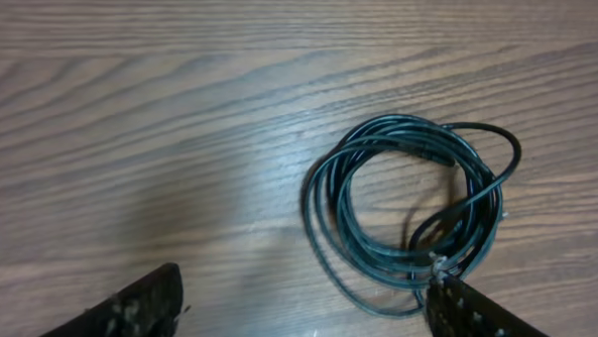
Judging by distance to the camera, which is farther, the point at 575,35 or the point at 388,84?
the point at 575,35

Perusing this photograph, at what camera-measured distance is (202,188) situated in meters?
0.223

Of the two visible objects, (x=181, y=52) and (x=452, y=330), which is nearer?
(x=452, y=330)

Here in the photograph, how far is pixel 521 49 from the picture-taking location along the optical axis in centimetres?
27.8

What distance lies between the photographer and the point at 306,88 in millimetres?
240

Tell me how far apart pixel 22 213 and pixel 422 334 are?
28.4 centimetres

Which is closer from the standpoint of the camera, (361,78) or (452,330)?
(452,330)

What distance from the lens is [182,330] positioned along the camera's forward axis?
21.5cm

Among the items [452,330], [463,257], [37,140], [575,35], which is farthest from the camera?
[575,35]

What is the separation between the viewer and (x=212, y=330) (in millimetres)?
219

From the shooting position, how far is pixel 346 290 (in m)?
0.237

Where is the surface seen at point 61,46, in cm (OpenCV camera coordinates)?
(-15.1, -7.7, 21.2)

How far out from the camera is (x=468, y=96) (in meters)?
0.265

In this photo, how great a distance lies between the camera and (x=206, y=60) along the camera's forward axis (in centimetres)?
22.8

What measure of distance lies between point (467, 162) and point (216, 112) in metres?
0.184

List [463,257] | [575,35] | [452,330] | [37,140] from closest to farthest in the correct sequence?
[452,330] → [37,140] → [463,257] → [575,35]

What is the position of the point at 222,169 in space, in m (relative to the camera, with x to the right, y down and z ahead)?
(-0.052, 0.000, 0.226)

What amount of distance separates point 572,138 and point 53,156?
15.97 inches

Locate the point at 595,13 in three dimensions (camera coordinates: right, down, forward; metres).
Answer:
(0.279, -0.146, 0.296)

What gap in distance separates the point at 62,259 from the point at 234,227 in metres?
0.105

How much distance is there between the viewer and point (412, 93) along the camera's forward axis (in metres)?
0.256

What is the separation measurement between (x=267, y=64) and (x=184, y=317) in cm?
18.1

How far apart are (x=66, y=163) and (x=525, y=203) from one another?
1.136 feet
